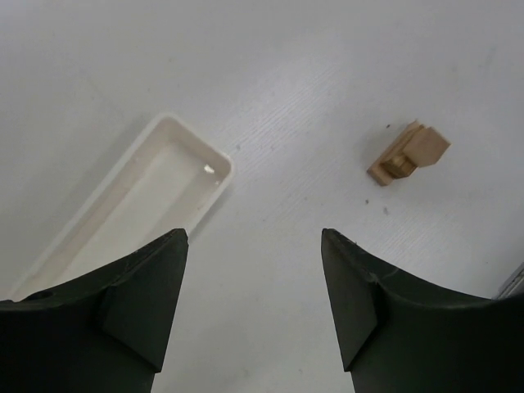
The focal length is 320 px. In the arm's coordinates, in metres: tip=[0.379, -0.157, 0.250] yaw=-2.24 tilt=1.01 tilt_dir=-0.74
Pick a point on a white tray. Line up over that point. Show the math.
White tray: at (164, 123)
Spot straight below the gripper: (238, 237)
Error right in the picture ≈ -0.077 m
Error up in the picture ≈ 0.115 m
Picture right, in the arm's axes = (cos(yaw), sin(yaw)) = (cos(-2.24), sin(-2.24)) = (-0.620, -0.784)
Picture up, in the arm's axes = (-sin(yaw), cos(yaw)) = (0.784, -0.620)
Move = error right · picture right + error up · picture up = -0.077 · (-0.620, -0.784) + 0.115 · (0.784, -0.620) = (0.138, -0.011) m
Target = tip + move = (0.379, -0.157) + (0.138, -0.011) = (0.517, -0.168) m
Distance to move = √(0.138² + (-0.011)²) = 0.138 m
Lined up before moving (within 0.02 m)? 0.138 ≥ 0.02, so no
